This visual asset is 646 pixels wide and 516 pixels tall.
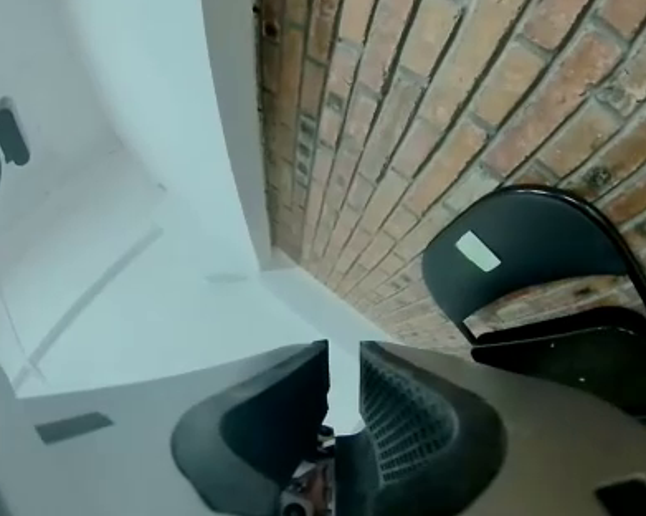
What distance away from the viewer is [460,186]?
14.05 inches

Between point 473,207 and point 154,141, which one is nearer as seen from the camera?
point 473,207

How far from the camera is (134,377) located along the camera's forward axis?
1.056m

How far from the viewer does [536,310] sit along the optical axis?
43.5 centimetres

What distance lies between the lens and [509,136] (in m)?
0.247

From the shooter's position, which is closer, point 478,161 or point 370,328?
point 478,161

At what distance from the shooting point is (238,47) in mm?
316

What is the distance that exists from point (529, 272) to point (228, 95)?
1.978ft

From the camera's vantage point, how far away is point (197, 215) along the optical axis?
1279 millimetres

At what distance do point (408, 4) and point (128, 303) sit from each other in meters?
1.611

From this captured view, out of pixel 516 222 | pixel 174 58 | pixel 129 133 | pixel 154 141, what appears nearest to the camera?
pixel 516 222

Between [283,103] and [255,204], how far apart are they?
35.0cm

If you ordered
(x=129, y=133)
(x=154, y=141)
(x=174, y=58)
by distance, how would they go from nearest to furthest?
(x=174, y=58), (x=154, y=141), (x=129, y=133)

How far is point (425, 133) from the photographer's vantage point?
1.073ft

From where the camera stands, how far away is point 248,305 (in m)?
1.221

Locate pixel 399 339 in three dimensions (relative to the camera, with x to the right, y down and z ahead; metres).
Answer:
(0.357, 0.398, 1.151)

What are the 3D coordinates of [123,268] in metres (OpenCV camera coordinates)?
(-1.136, 0.094, 1.227)

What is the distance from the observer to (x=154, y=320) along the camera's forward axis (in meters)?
1.165

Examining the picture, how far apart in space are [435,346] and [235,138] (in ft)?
3.276

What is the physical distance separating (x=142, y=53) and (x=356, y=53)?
1.705 ft

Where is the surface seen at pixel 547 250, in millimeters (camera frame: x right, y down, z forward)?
(318, 0, 278)

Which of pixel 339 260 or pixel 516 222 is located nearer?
pixel 516 222

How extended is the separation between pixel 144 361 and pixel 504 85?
1597mm
